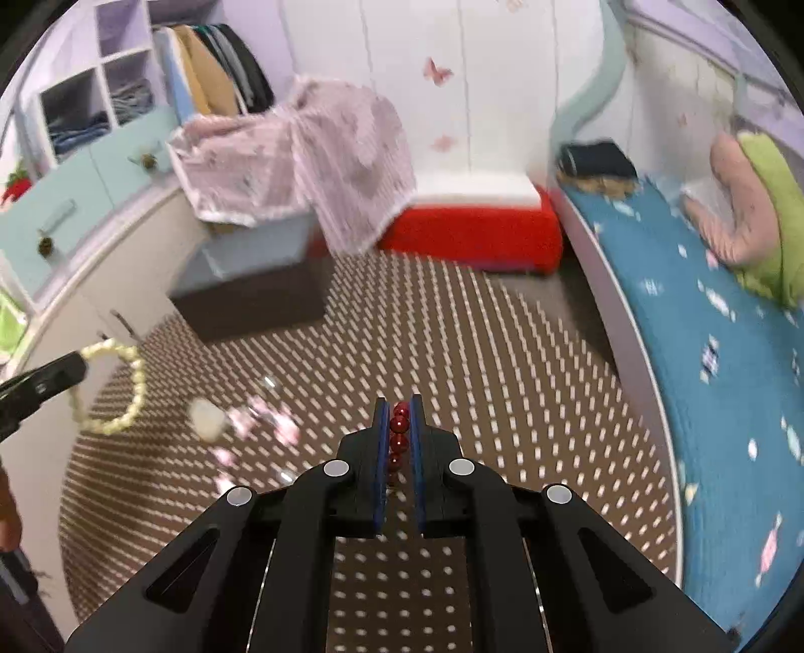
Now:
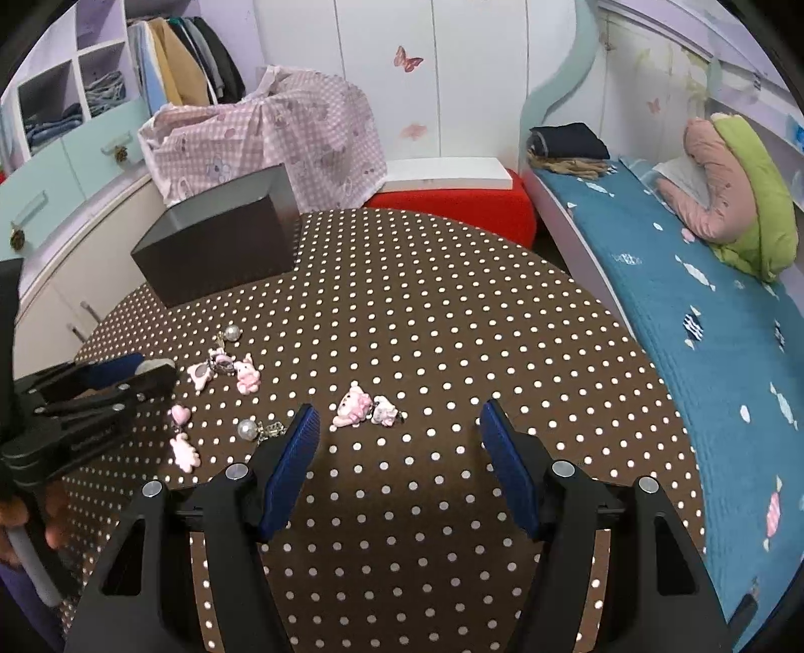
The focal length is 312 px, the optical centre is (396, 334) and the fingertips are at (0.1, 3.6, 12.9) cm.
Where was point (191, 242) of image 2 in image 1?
[230, 294]
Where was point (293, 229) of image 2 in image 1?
[325, 277]
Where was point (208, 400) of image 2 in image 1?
[251, 446]
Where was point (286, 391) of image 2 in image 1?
[321, 444]
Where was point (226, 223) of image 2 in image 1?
[264, 281]
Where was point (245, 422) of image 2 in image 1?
[285, 469]
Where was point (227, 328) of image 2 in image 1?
[266, 378]
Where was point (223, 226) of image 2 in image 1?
[261, 283]
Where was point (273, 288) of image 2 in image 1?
[305, 336]
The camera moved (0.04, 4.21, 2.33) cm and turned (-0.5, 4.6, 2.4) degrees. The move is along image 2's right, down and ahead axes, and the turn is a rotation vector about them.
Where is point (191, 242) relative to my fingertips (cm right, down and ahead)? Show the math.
Same point in image 1: (230, 294)
Lens distortion: too large to triangulate
Depth ≈ 19.8 cm
Right of the camera ≈ -16.1 cm
Down from the camera ≈ -7.2 cm
Offset = (right, down, depth) - fingertips = (-16.1, -7.2, 19.8) - (0.1, 3.6, 12.9) = (-16.2, -10.8, 6.9) cm
Between the fingers? no
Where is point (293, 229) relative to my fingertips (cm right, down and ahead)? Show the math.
Same point in image 1: (325, 277)
Lens distortion: too large to triangulate
Depth ≈ 25.5 cm
Right of the camera ≈ -9.1 cm
Down from the camera ≈ -9.3 cm
Offset = (right, down, depth) - fingertips = (-9.1, -9.3, 25.5) - (0.1, 3.6, 12.9) = (-9.2, -12.9, 12.6) cm
Between the fingers? no
